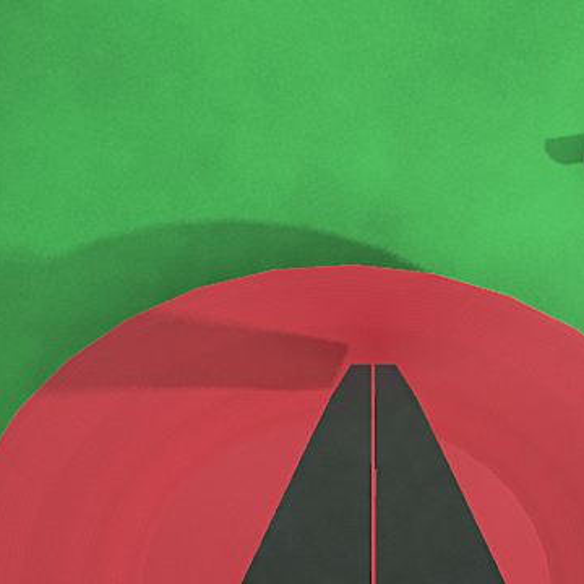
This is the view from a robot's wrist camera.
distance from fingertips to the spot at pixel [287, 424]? 0.033 metres
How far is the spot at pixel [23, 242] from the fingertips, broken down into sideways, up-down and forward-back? Left 0.101 metres, then up 0.035 metres, then forward 0.020 metres
